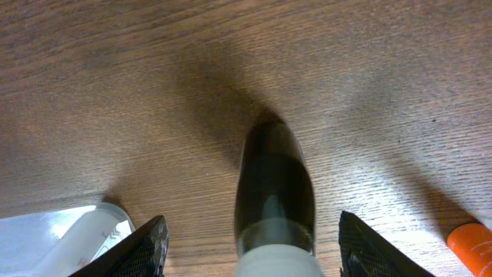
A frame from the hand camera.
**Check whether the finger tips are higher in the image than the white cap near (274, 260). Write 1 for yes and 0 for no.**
1

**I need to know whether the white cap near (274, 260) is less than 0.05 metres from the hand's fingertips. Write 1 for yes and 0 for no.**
1

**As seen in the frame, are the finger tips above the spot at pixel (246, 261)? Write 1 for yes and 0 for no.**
1

